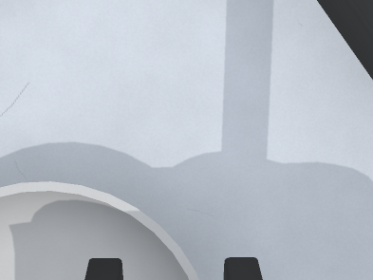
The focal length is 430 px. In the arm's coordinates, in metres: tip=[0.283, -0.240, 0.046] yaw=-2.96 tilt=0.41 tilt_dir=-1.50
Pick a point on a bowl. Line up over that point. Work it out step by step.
Bowl: pixel (38, 267)
Where the gripper would land: (172, 266)
Gap right in the picture ≈ -0.050 m
Gap up in the picture ≈ -0.004 m
Picture right, in the arm's axes = (cos(yaw), sin(yaw)) = (cos(-2.96), sin(-2.96)) = (-0.984, -0.181)
Picture up, in the arm's axes = (-sin(yaw), cos(yaw)) = (0.181, -0.984)
Move = gap right × picture right + gap up × picture up = -0.050 × (-0.984, -0.181) + (-0.004) × (0.181, -0.984) = (0.048, 0.013) m
Goal = tip + move = (0.283, -0.240) + (0.048, 0.013) = (0.331, -0.227) m
Length of the move = √(0.048² + 0.013²) = 0.050 m
Lined up before moving (within 0.02 m)? 0.050 ≥ 0.02, so no
